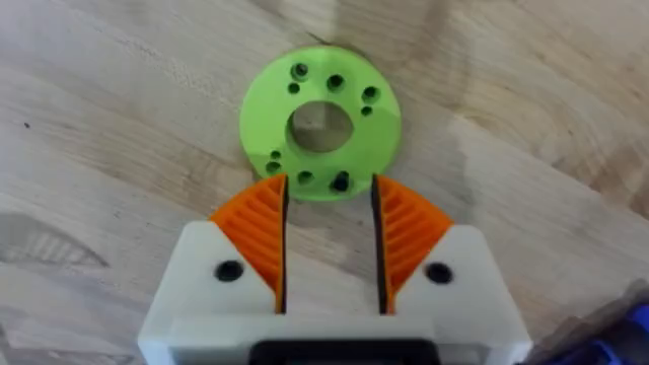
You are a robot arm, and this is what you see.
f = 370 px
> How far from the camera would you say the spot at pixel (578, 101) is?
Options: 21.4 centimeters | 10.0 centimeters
21.4 centimeters
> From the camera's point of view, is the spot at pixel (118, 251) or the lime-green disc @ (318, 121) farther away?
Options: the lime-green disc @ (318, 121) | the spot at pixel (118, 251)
the spot at pixel (118, 251)
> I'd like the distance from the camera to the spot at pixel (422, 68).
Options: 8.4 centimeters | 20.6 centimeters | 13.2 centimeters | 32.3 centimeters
20.6 centimeters
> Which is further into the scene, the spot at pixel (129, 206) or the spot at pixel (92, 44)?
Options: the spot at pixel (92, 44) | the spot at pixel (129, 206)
the spot at pixel (129, 206)
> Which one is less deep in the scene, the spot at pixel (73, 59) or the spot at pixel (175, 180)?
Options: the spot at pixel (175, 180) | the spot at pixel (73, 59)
the spot at pixel (73, 59)
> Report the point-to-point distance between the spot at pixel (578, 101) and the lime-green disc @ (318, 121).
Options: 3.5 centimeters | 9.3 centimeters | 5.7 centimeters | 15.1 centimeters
15.1 centimeters
